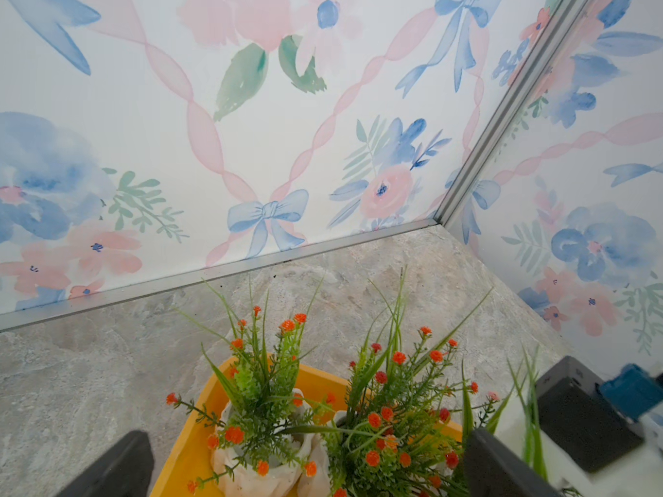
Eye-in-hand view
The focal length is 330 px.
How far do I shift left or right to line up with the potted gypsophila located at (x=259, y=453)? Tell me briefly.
My estimate is 3.6 cm to the left.
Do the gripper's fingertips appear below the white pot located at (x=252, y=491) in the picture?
No.
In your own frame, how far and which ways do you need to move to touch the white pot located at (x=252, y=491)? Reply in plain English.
4.7 cm to the left, 19.8 cm down and 9.8 cm forward to reach the white pot located at (x=252, y=491).
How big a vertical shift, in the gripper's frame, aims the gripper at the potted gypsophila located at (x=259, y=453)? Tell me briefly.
Estimate: 13.8 cm down.
